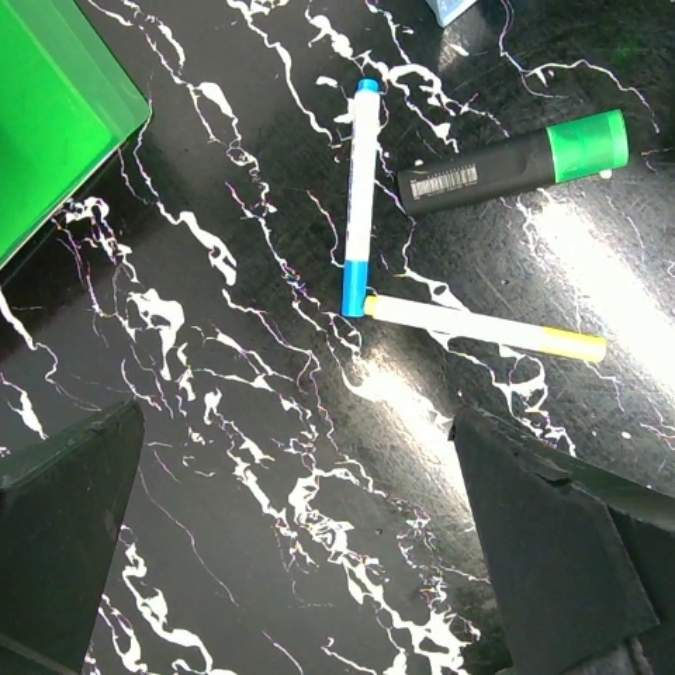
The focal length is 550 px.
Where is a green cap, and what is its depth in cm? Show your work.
Position in the image: (589, 146)
Edge pixels: (581, 118), (595, 172)
Size in pixels = √((595 − 581)² + (172 − 118)²) = 56 px
Physical size ≈ 2.6 cm
Distance from the camera = focal length × physical size / size in pixels = 550 × 2.6 / 56 = 25.5 cm
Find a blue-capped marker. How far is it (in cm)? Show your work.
Position in the image: (364, 144)
Edge pixels: (354, 317), (368, 79)
Size in pixels = √((368 − 354)² + (317 − 79)²) = 238 px
Physical size ≈ 12.2 cm
Distance from the camera = focal length × physical size / size in pixels = 550 × 12.2 / 238 = 28.2 cm
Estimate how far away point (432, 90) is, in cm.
28.1
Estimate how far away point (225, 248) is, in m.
0.32
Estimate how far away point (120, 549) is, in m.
0.37
